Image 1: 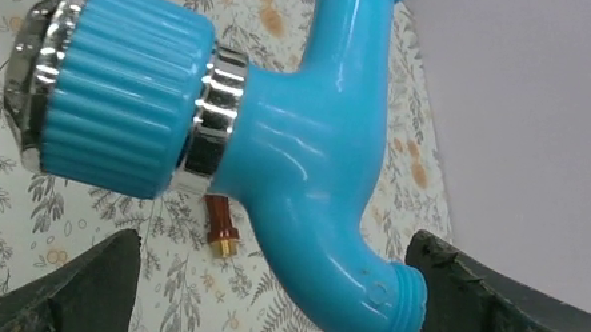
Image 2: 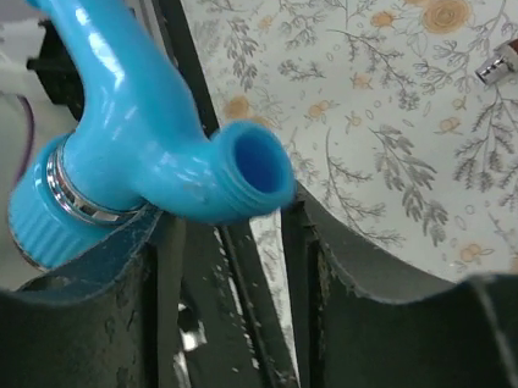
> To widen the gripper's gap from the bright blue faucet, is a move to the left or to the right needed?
right
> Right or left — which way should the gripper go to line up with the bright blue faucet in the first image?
left
